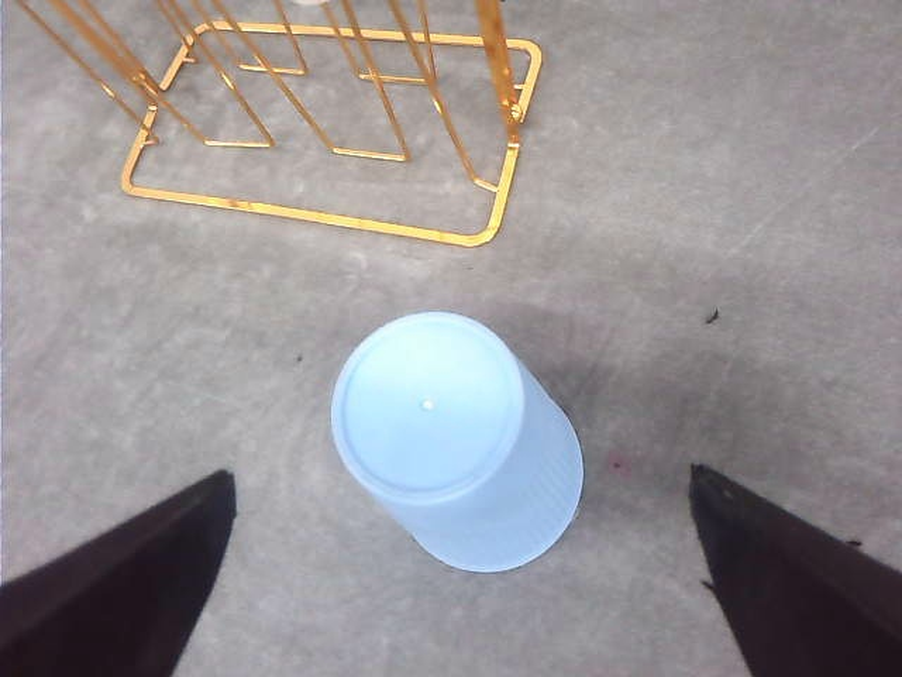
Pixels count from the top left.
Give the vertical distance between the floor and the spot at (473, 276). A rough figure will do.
0 cm
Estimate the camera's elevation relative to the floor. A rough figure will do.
28 cm
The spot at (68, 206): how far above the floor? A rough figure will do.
0 cm
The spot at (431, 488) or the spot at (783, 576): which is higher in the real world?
the spot at (783, 576)
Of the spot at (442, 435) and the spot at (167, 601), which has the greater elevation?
the spot at (167, 601)
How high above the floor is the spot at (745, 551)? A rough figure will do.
18 cm
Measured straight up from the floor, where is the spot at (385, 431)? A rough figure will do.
11 cm
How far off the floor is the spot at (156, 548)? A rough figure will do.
20 cm
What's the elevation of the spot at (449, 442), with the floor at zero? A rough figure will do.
11 cm
